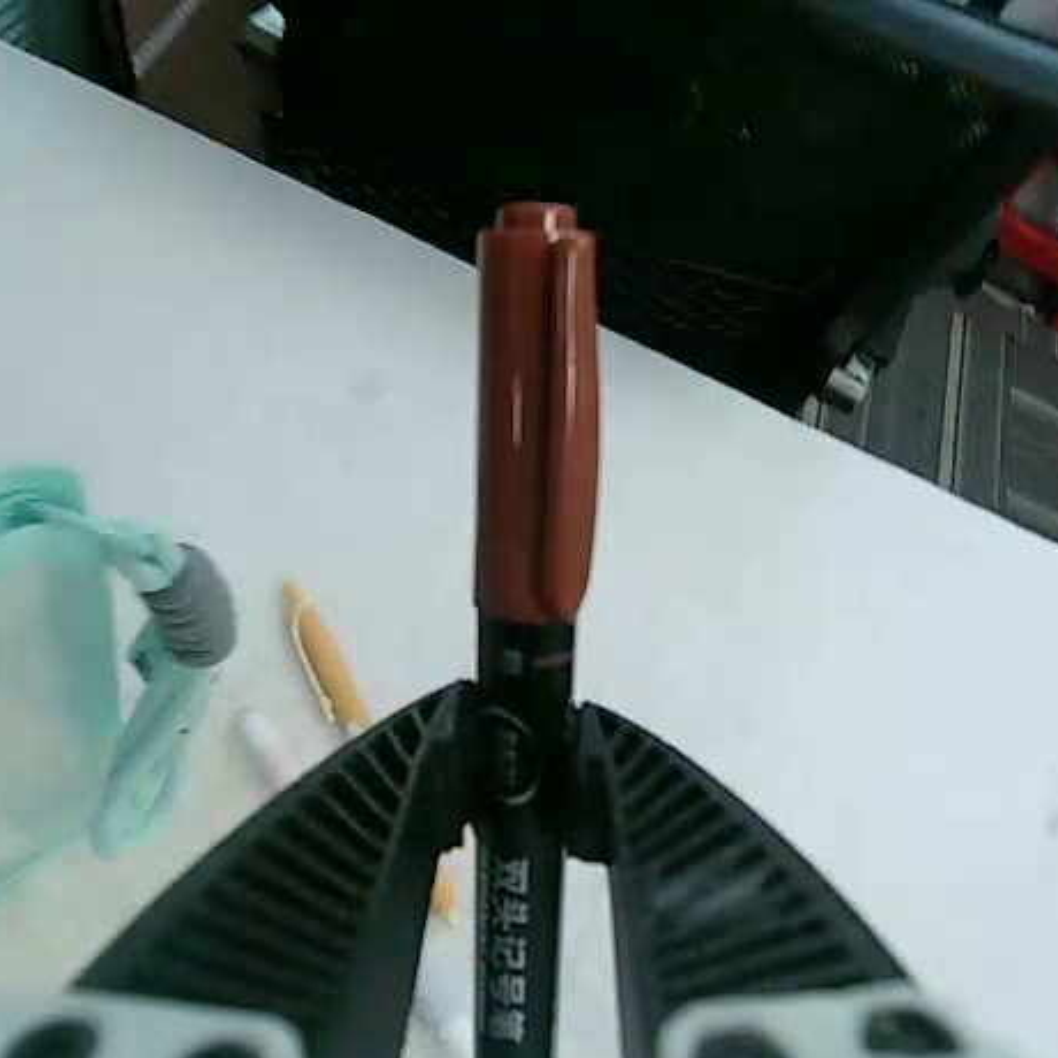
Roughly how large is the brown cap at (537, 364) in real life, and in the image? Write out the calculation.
Physical size ≈ 4.8 cm
Edges: (535, 622), (539, 203)
Size in the image = √((539 - 535)² + (622 - 203)²) = 419 px
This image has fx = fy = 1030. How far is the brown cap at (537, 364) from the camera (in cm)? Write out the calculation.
Distance from the camera = focal length · physical size / size in the image = 1030 · 4.8 / 419 = 11.8 cm
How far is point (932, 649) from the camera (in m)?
0.502
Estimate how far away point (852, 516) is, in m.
0.530
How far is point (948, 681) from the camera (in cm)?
49.5
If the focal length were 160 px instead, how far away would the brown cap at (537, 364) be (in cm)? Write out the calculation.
Distance from the camera = focal length · physical size / size in the image = 160 · 4.8 / 419 = 1.8 cm
